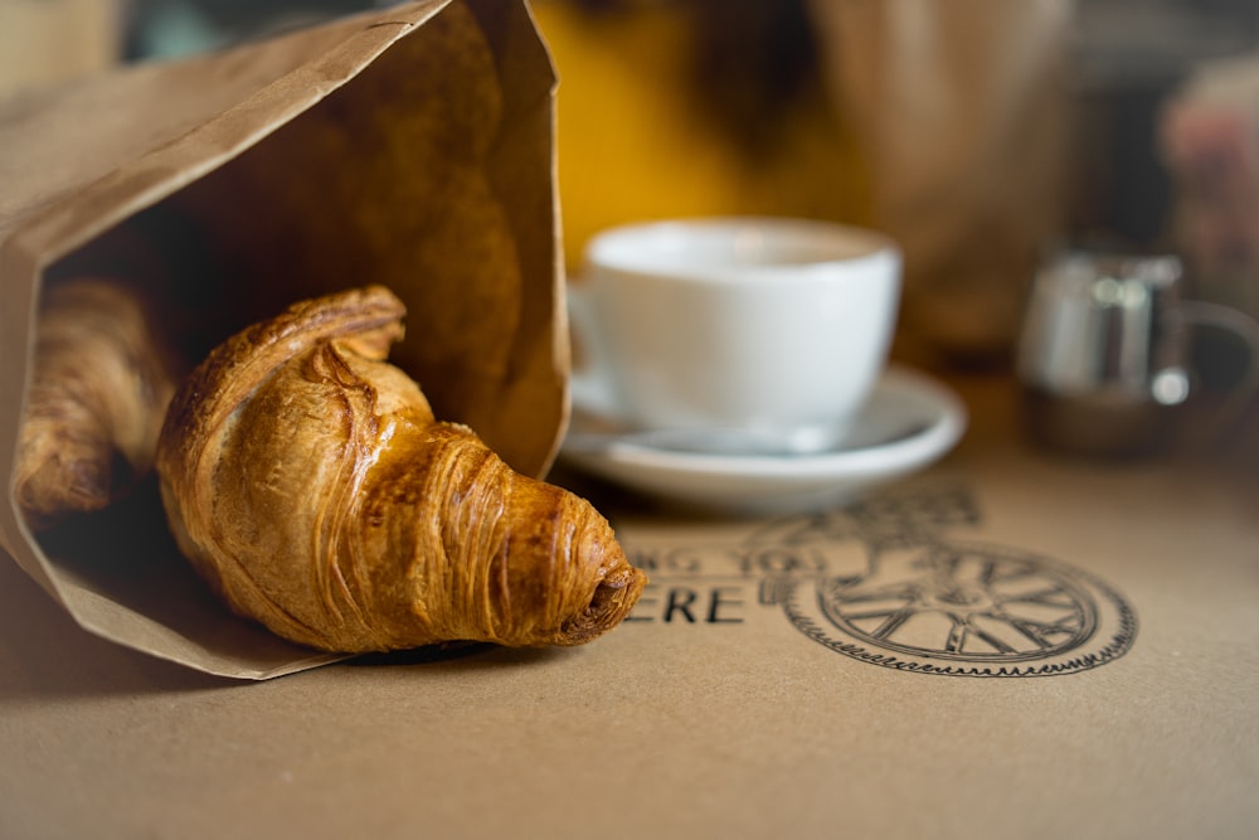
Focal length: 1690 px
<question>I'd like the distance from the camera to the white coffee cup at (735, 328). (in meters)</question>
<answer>It's roughly 0.556 meters from the lens.</answer>
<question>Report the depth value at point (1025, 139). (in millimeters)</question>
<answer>Maybe 673 millimeters.</answer>
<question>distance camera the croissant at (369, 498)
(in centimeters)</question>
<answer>That's 43.4 centimeters.</answer>
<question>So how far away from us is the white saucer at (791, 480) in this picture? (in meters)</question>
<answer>Depth: 0.529 meters.</answer>
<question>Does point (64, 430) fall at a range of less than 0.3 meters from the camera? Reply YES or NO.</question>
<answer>NO</answer>
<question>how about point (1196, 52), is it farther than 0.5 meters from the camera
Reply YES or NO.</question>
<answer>YES</answer>
